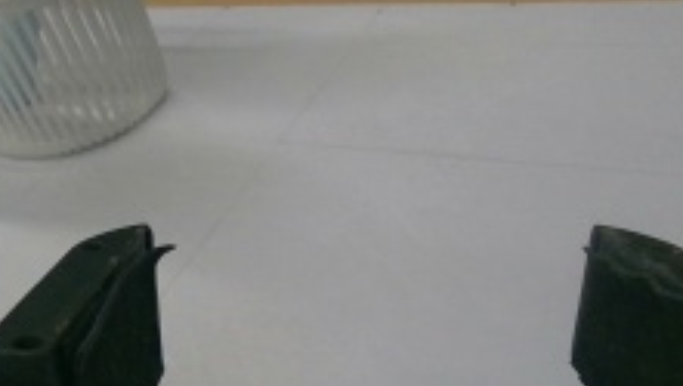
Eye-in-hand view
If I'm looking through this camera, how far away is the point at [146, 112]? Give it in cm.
37 cm
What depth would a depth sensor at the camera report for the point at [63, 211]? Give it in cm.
32 cm
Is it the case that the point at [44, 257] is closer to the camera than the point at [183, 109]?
Yep
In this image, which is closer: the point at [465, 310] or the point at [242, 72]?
The point at [465, 310]
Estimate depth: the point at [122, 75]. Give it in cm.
35 cm
